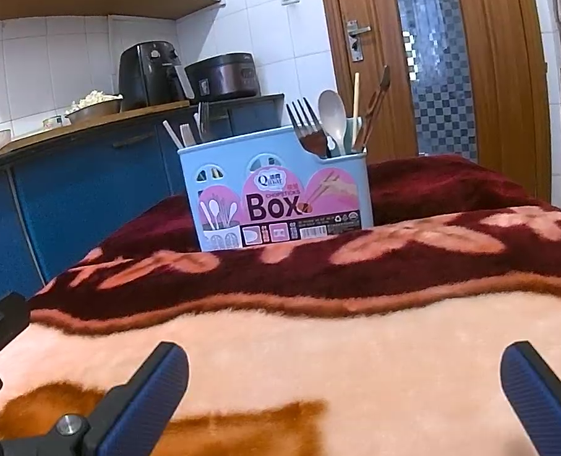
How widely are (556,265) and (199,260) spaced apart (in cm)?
31.0

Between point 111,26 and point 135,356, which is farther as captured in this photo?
point 111,26

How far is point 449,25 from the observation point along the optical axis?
1240mm

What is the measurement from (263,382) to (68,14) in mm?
1583

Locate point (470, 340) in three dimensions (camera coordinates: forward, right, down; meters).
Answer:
(0.167, 0.094, 0.057)

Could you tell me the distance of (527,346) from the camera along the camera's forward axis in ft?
0.29

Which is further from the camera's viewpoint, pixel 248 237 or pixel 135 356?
pixel 248 237

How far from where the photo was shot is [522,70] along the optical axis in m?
1.16

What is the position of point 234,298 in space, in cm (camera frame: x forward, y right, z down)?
(27.6, -3.5, 5.2)

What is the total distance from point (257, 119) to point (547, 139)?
1187 millimetres

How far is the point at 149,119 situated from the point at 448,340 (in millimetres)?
994

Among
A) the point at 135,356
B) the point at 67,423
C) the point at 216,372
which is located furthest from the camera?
the point at 135,356

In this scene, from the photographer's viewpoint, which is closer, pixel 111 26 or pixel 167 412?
pixel 167 412

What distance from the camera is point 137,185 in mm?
951

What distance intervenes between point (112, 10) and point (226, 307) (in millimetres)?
1574

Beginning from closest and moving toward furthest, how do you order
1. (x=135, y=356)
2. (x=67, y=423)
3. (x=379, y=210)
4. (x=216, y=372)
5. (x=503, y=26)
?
1. (x=67, y=423)
2. (x=216, y=372)
3. (x=135, y=356)
4. (x=379, y=210)
5. (x=503, y=26)

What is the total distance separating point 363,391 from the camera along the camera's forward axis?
15.7 cm

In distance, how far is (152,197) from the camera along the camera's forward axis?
1.00 meters

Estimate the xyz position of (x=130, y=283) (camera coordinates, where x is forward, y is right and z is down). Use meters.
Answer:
(0.346, -0.147, 0.052)

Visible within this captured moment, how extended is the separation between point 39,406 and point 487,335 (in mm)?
268

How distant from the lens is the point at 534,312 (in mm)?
170

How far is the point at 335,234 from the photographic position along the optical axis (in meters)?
0.36

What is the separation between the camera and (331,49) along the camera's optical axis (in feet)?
4.83
